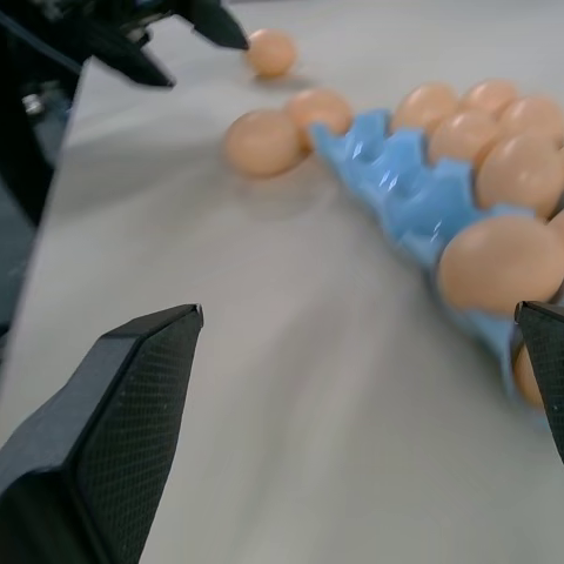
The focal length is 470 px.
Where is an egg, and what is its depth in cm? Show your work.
Position in the image: (505, 261)
Endpoints: (501, 216), (501, 314)
Size in the image = 314 - 216 = 98 px
Physical size ~ 4.0 cm
Distance from the camera = focal length * physical size / size in the image = 470 * 4.0 / 98 = 19.2 cm
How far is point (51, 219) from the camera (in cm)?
26.9
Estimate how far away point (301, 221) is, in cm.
26.8
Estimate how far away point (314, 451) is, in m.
0.164
